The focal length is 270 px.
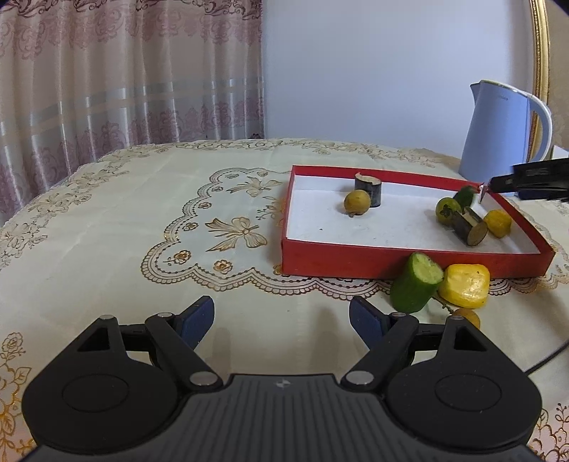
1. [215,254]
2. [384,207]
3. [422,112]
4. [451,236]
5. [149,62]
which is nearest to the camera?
[215,254]

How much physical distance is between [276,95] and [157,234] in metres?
1.176

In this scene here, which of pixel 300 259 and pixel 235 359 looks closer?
pixel 235 359

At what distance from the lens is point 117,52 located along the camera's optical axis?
0.565 meters

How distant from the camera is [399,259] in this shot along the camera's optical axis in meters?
0.193

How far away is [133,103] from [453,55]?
1.263m

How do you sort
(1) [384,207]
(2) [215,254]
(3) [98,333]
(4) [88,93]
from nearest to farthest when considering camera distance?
(3) [98,333] < (2) [215,254] < (1) [384,207] < (4) [88,93]

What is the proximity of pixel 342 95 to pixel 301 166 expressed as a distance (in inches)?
37.39

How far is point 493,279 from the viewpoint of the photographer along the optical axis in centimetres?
20.5

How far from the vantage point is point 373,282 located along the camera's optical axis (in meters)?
0.212

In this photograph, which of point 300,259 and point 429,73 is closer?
point 300,259

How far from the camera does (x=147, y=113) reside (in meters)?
0.810

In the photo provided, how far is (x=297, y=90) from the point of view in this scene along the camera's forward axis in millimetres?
1150

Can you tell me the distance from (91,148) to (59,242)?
24.48 inches

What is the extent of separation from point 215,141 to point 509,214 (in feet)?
2.060

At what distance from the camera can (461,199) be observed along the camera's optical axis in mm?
277

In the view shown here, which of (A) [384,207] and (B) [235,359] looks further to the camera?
(A) [384,207]

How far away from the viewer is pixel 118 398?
0.046m

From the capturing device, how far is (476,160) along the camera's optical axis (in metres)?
0.427

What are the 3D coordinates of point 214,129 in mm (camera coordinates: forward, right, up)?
(1114, -311, 484)

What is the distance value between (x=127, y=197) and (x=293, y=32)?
3.778 feet

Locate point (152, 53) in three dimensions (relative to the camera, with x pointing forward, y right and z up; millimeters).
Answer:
(704, -469, 659)

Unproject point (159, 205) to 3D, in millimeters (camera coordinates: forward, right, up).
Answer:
(327, -164, 41)
